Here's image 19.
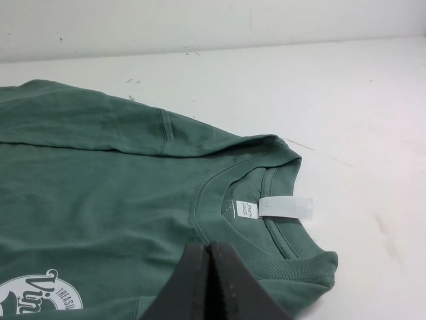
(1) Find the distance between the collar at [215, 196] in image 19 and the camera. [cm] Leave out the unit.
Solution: 37.8
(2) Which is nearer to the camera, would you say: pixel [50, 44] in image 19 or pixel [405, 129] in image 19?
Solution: pixel [405, 129] in image 19
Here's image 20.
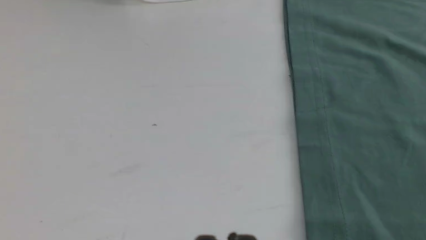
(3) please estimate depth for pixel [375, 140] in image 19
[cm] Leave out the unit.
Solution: 46.1
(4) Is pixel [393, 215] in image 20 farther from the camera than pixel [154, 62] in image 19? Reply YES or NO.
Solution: NO
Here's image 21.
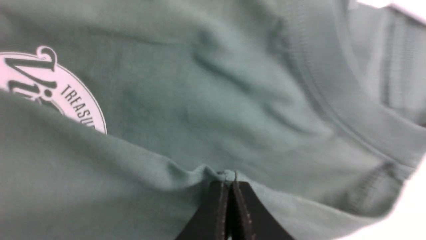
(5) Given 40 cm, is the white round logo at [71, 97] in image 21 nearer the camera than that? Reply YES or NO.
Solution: YES
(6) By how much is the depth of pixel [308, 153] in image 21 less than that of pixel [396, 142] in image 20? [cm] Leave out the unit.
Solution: 16.1
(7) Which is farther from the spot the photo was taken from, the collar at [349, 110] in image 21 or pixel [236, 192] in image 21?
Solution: collar at [349, 110] in image 21
